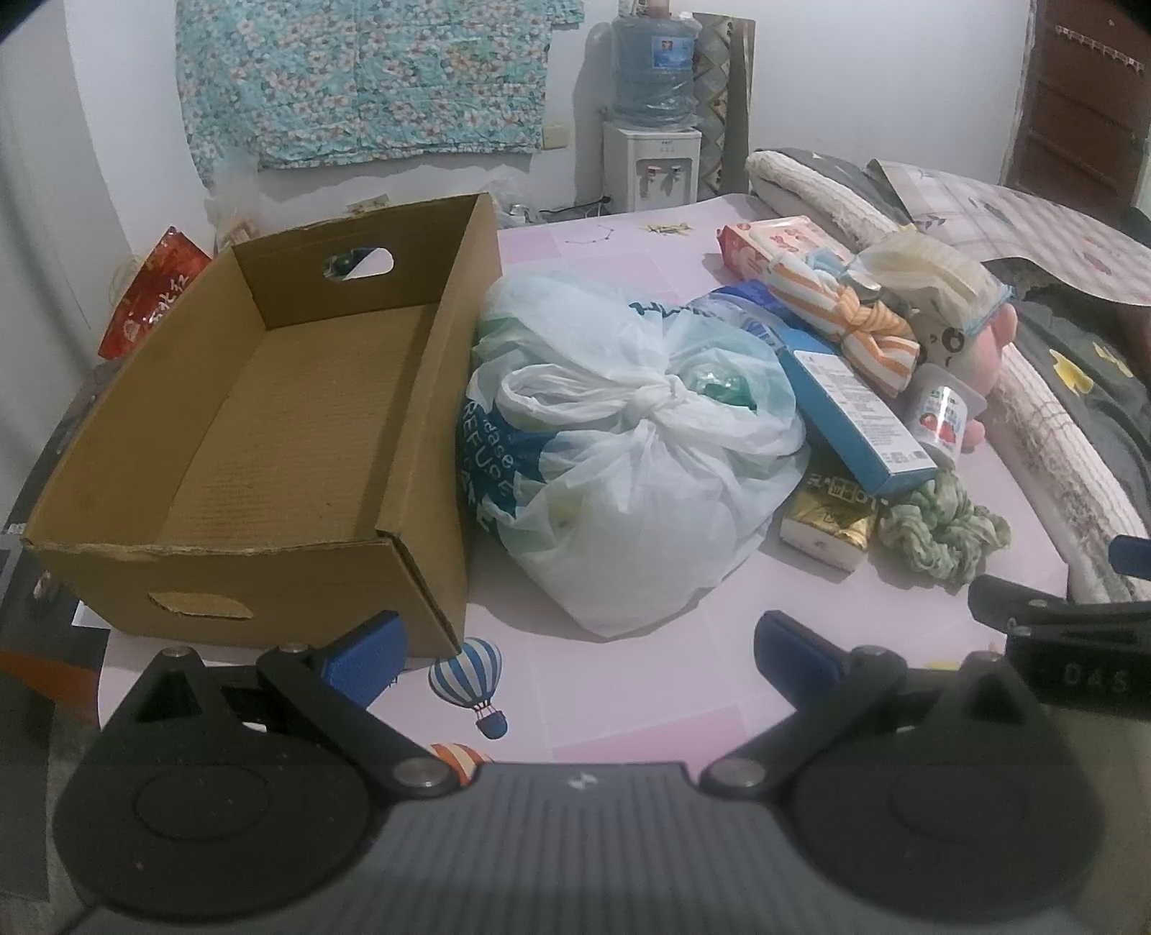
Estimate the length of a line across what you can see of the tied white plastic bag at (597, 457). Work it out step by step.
Real span ~ 18.4 cm
Endpoints: (461, 419), (776, 508)
Span in pixels = sqrt((776 - 461)**2 + (508 - 419)**2) = 327 px
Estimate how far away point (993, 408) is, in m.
0.35
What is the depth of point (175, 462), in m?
0.37
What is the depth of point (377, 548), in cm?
19.9
